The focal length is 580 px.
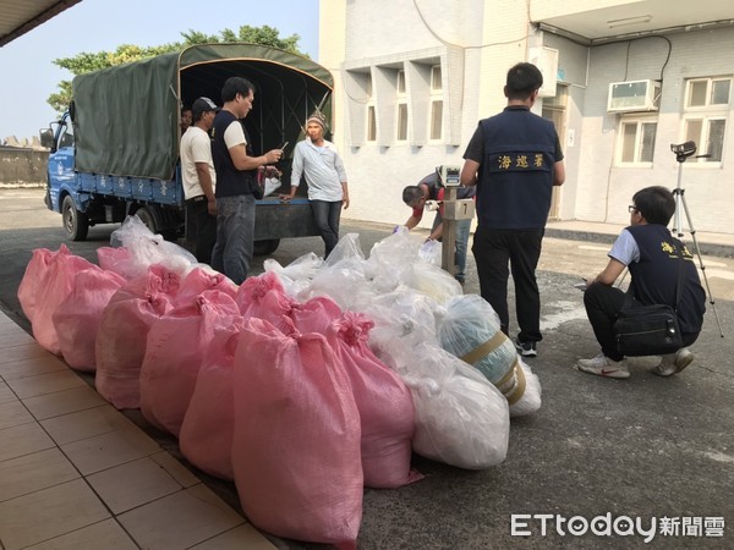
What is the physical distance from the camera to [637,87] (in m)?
10.2

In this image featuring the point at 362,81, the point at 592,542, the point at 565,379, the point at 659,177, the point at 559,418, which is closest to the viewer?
the point at 592,542

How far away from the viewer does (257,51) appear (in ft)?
21.0

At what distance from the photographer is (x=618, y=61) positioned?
35.6ft

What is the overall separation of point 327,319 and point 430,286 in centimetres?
110

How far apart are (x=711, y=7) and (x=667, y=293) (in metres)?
7.74

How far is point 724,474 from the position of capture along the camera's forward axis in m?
2.50

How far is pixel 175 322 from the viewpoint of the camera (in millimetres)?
2561

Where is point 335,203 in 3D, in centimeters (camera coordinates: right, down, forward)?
(-34, -78, 633)

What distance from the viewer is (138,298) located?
9.46ft

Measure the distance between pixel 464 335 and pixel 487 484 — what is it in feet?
2.34

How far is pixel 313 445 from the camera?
1.89 metres

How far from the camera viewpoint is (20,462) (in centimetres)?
247

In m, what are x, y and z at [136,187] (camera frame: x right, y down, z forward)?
(-2.79, -1.06, 6.98)

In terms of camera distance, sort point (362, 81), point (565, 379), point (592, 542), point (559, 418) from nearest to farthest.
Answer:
point (592, 542)
point (559, 418)
point (565, 379)
point (362, 81)

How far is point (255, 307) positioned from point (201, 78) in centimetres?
567

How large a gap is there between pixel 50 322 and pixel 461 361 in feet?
8.98

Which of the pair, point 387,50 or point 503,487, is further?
point 387,50

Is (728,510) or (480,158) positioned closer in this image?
(728,510)

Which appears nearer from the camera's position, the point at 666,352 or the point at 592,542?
the point at 592,542

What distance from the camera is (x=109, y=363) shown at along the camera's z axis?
2994 mm

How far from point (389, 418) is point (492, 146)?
82.2 inches

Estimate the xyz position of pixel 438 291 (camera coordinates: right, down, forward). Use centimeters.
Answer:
(43, 10, 351)
